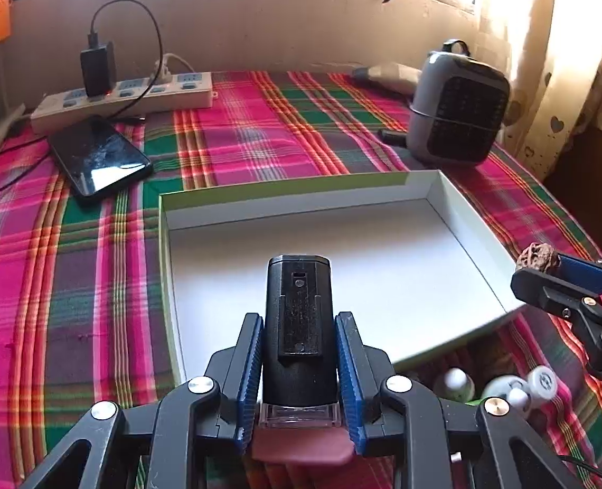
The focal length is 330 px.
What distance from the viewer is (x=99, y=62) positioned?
294 millimetres

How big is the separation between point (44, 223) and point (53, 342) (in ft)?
0.377

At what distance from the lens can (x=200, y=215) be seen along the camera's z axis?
22.6 cm

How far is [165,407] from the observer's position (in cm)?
6.7

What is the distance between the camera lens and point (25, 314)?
160 millimetres

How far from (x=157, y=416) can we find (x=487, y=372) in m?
0.191

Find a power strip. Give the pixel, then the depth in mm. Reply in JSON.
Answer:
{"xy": [124, 100], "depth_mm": 325}

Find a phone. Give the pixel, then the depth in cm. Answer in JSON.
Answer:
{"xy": [100, 156], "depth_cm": 26.6}

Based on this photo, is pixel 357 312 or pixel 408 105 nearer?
pixel 357 312

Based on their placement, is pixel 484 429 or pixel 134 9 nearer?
pixel 484 429

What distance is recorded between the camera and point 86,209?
0.230m

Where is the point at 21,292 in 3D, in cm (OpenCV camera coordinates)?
(-20.1, 3.6, 16.9)

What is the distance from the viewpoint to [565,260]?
147 mm

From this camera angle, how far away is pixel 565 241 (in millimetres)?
304

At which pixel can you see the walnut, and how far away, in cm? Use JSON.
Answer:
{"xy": [539, 257], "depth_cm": 14.6}

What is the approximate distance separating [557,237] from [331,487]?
1.204 feet

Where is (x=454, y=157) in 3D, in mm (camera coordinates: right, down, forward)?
(179, -100, 338)

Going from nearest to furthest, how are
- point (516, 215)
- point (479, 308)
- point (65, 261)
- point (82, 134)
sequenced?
point (65, 261), point (479, 308), point (82, 134), point (516, 215)

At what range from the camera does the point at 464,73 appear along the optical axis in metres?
0.268

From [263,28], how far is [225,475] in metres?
0.586
